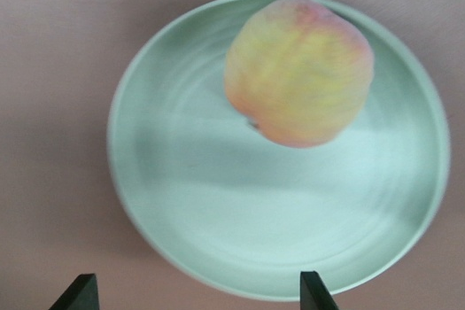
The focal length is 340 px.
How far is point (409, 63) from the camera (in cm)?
19.7
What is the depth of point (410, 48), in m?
0.210
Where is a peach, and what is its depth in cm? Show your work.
Position in the image: (299, 71)
Endpoints: (238, 33), (357, 113)
Span in the image = √((357 - 238)² + (113 - 33)²) = 143 px
Physical span ≈ 8.2 cm
Distance = focal length × physical span / span in the image = 340 × 8.2 / 143 = 19.5 cm
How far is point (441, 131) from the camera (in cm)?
21.6
